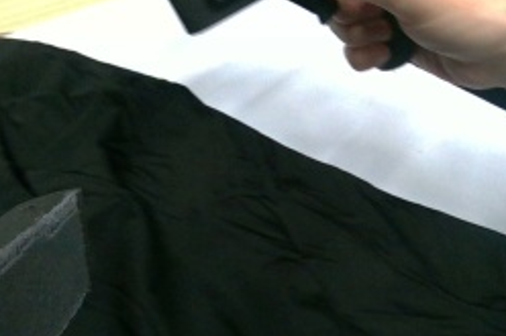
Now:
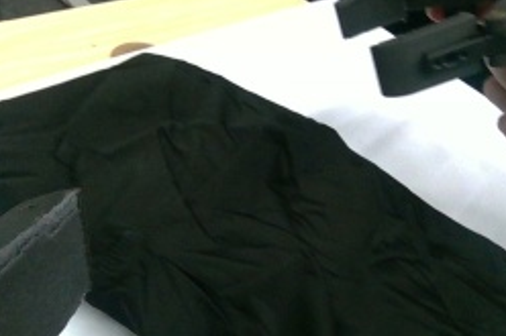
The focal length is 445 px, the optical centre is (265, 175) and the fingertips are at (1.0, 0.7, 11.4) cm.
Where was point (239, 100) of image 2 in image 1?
[83, 70]
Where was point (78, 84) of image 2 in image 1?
out of view
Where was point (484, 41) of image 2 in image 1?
out of view
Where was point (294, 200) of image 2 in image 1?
[138, 155]
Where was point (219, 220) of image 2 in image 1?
[47, 181]
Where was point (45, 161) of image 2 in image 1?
out of view
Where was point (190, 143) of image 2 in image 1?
[28, 115]
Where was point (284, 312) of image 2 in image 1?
[103, 252]
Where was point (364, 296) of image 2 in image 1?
[198, 232]
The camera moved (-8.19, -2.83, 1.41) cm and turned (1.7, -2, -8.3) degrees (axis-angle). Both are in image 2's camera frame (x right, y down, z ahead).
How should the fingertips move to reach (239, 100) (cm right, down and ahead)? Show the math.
In image 1: (83, 70)
Lens distortion: small
With the camera's turn undone = (83, 70) rotated by (-1.7, 2, 8.3) degrees = (118, 62)
Parallax in x = 118 - 239 = -121 px
Pixels from centre = 118 - 265 = -147 px
Depth = (focal length · move right - pixels from centre · move ahead) / parallax = (445 · (-8.19) - (-147) · 1.41) / (-121) = (-3644.55 - (-207.27)) / (-121) = -3437.28 / (-121) = 28.4 cm
Right of the camera = (x - centre x) · depth / focal length = (239 - 265) · 28.4 / 445 = -1.7 cm
Down from the camera = (y - centre y) · depth / focal length = (100 - 175) · 28.4 / 445 = -4.8 cm
From the fingertips = (right, down, depth) - fingertips = (-1.7, -4.8, 28.4) - (1.0, 0.7, 11.4) = (-2.7, -5.5, 17.0) cm
Would the fingertips close on that exact spot? no
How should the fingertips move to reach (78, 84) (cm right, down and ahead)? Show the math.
In image 1: out of view, so can't triangulate
Depth ≈ 26.2 cm
Right of the camera = (x - centre x) · depth / focal length = (78 - 265) · 26.2 / 445 = -11.0 cm
Down from the camera = (y - centre y) · depth / focal length = (84 - 175) · 26.2 / 445 = -5.4 cm
From the fingertips = (right, down, depth) - fingertips = (-11.0, -5.4, 26.2) - (1.0, 0.7, 11.4) = (-12.0, -6.1, 14.8) cm
Would the fingertips close on that exact spot? no
